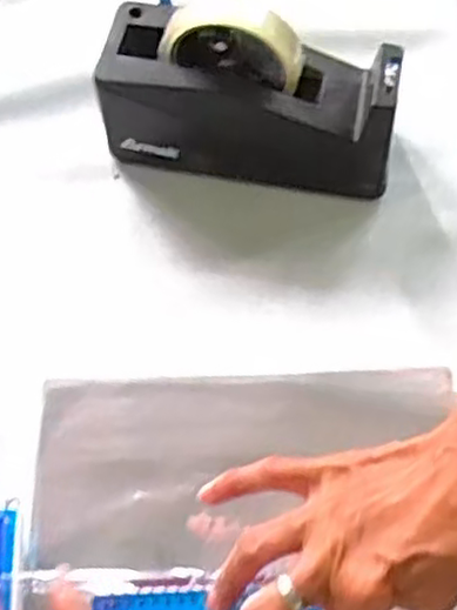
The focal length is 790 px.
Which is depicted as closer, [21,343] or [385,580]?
[385,580]

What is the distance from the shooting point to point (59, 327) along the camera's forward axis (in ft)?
1.740

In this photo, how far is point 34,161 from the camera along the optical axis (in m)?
0.587

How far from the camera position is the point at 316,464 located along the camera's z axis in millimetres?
384

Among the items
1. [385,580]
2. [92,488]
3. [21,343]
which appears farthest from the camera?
[21,343]

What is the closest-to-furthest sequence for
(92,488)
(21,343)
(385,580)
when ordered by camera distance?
(385,580)
(92,488)
(21,343)

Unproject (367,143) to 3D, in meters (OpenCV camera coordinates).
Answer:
(0.091, -0.106, 0.517)

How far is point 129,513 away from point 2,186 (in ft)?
0.859

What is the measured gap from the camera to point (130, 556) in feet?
1.518

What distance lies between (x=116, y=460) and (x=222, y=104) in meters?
0.236

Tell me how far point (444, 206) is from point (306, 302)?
0.419 ft

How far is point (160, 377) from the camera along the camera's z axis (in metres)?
0.509

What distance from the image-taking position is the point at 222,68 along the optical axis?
508mm

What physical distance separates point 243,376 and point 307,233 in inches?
4.72

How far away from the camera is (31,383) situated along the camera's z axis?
1.677 feet

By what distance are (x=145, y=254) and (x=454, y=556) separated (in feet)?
0.982

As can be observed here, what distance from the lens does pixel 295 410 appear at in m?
0.501

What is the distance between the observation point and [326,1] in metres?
0.651

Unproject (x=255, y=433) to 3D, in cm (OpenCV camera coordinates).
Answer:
(1.6, 7.9, 49.8)

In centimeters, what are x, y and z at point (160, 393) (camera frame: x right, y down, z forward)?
(-4.4, 5.6, 50.6)

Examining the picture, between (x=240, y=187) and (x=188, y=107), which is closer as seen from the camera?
(x=188, y=107)

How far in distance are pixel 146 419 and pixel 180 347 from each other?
5.2cm

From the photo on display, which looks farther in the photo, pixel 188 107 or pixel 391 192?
pixel 391 192
